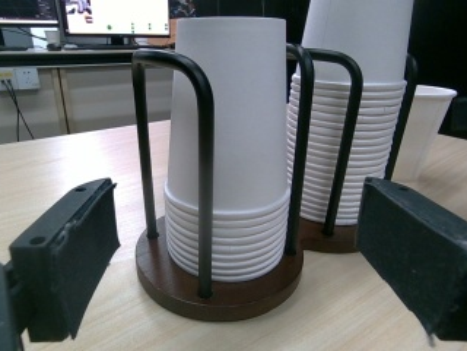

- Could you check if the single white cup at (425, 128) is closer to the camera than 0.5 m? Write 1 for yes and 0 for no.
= 1
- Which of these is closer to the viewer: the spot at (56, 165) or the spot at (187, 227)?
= spot at (187, 227)
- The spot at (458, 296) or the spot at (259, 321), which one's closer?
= spot at (458, 296)
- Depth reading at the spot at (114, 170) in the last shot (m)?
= 0.345
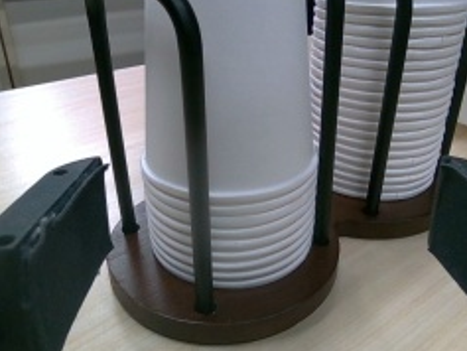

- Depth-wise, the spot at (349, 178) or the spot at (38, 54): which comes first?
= spot at (349, 178)
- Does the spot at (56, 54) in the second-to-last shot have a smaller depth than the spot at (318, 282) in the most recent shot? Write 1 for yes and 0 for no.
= 0
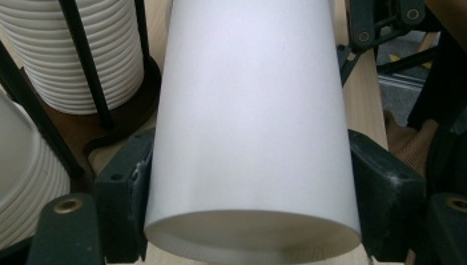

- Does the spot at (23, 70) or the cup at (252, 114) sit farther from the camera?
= spot at (23, 70)
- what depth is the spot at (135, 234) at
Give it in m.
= 0.067
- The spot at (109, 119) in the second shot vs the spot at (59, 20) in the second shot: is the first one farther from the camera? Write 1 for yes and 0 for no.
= 0
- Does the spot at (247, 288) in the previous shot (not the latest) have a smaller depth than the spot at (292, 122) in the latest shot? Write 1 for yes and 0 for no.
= 0
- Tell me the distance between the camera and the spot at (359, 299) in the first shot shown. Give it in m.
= 0.186
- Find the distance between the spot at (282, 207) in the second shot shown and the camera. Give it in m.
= 0.164
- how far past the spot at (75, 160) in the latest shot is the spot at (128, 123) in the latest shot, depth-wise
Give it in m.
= 0.036
